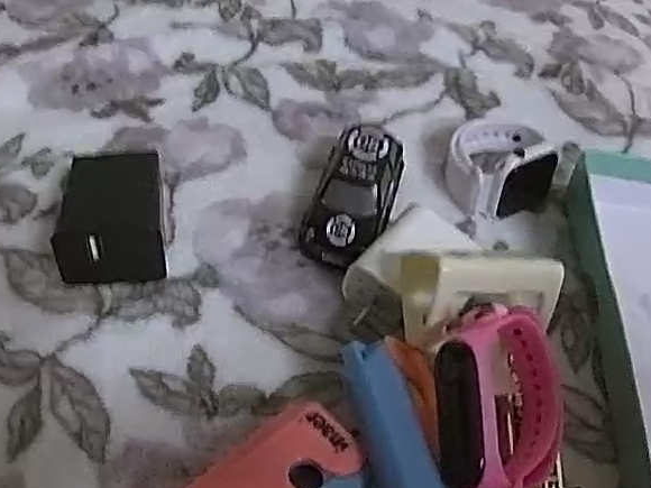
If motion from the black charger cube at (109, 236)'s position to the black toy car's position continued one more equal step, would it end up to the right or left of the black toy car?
Right
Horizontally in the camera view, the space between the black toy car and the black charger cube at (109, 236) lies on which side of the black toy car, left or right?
Left
